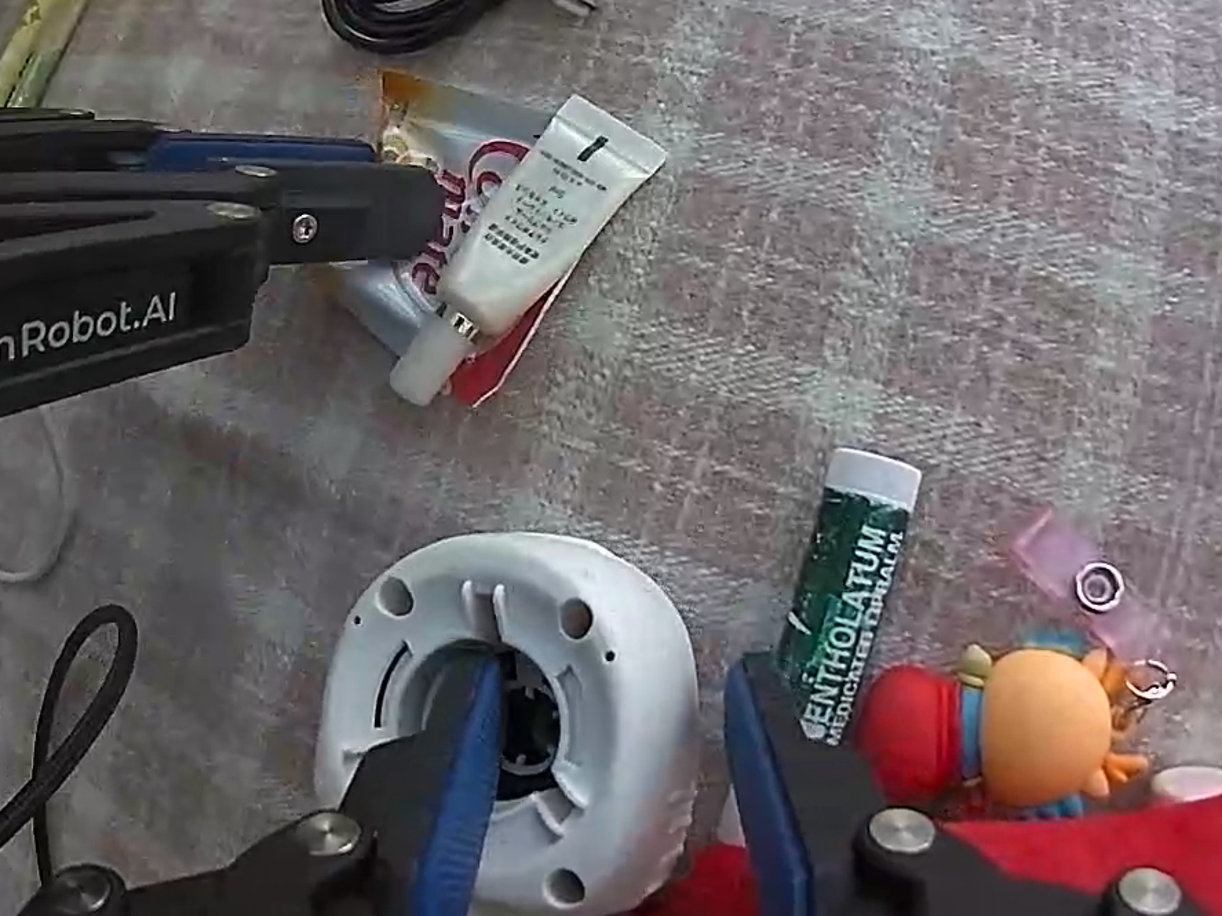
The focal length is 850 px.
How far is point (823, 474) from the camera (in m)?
0.146
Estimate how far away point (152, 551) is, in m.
0.185
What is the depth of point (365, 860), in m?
0.073
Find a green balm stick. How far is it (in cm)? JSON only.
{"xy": [867, 500], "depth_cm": 13.0}
